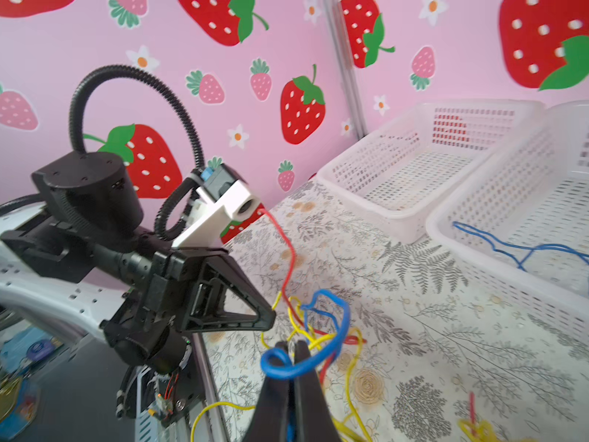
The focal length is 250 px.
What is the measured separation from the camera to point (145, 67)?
21.42 inches

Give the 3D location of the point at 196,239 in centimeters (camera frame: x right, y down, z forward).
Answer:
(-9.2, 1.6, 23.2)

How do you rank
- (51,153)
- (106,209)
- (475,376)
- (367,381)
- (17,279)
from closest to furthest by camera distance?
(106,209), (475,376), (367,381), (17,279), (51,153)

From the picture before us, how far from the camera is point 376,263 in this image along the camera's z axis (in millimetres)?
449

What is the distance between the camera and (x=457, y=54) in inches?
21.07

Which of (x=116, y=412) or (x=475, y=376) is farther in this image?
(x=116, y=412)

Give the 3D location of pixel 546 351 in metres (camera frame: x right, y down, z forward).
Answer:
(0.275, 0.133, 0.276)

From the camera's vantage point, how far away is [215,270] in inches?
8.96

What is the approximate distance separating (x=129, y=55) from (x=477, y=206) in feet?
2.356

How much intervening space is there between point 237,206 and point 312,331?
251 millimetres

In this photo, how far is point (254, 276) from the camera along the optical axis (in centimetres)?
55.1

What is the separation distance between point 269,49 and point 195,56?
0.650 feet

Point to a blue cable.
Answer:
(345, 323)

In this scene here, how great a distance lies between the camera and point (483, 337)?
30.7 centimetres

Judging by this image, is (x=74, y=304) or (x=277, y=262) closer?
(x=74, y=304)

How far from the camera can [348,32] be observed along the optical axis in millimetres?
720

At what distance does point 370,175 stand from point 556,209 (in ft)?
1.064

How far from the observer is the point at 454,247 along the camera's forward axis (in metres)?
0.288
